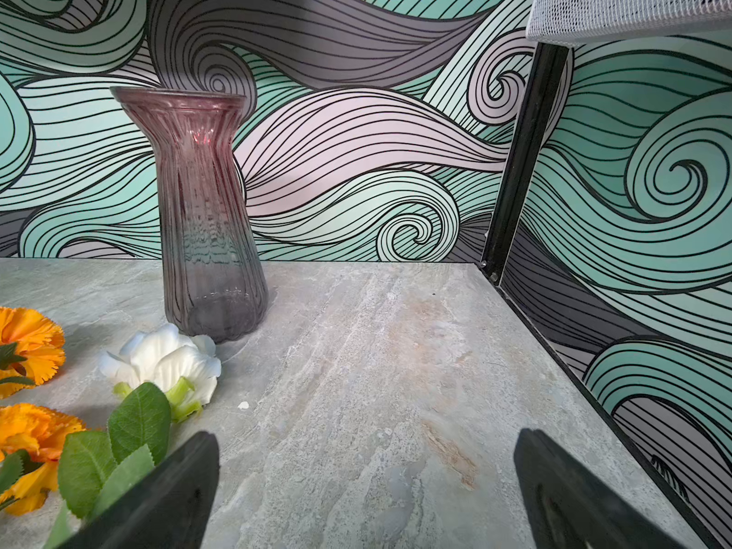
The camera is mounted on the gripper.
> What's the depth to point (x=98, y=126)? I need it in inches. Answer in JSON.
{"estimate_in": 16}
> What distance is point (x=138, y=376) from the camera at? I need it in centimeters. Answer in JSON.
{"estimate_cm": 22}
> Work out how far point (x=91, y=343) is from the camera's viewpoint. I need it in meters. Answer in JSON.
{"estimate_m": 0.30}
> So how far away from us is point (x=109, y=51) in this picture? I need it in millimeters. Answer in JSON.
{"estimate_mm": 378}
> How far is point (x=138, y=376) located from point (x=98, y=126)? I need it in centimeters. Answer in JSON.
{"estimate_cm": 37}
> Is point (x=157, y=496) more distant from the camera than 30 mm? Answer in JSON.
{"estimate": true}
